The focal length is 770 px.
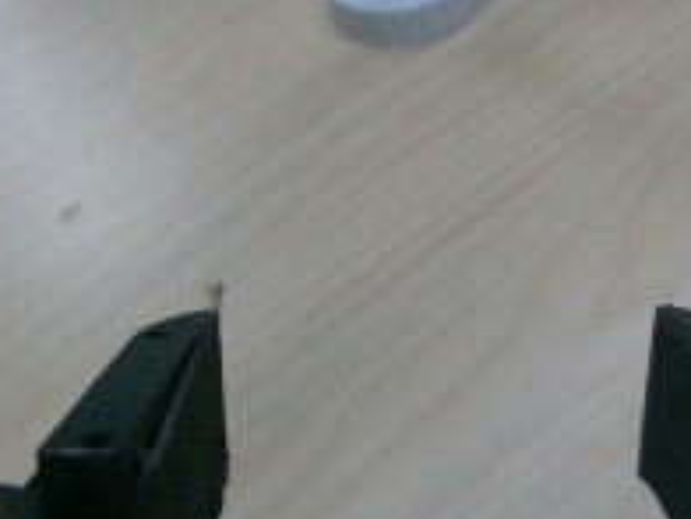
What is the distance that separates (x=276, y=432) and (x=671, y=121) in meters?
0.15

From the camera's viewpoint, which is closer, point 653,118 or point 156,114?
point 653,118

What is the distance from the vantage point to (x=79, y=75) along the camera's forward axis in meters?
0.32

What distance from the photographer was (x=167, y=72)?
311 millimetres

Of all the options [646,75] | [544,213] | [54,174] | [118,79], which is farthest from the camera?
[118,79]

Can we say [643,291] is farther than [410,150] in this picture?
No

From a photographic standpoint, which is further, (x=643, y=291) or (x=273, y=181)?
(x=273, y=181)

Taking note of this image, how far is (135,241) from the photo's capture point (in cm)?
25.7

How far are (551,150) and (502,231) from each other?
0.04 m

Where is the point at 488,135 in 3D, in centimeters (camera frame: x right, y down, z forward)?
(4.7, -4.0, 25.2)

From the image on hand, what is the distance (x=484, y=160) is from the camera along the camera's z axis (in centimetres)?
24.6

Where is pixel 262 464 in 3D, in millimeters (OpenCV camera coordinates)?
(-21, 53, 196)

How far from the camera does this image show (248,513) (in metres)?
0.19

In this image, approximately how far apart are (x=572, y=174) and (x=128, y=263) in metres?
0.14

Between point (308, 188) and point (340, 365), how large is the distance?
0.07m

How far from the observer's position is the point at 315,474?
0.625 feet

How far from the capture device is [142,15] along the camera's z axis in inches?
13.34

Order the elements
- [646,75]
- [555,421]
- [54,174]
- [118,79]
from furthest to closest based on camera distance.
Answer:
1. [118,79]
2. [54,174]
3. [646,75]
4. [555,421]

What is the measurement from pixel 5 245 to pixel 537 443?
0.19m

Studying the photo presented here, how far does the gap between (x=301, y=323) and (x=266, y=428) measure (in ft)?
0.11

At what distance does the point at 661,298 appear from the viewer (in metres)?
0.20

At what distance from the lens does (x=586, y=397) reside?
0.615ft

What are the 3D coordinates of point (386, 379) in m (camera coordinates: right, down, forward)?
(0.011, 0.032, 0.203)
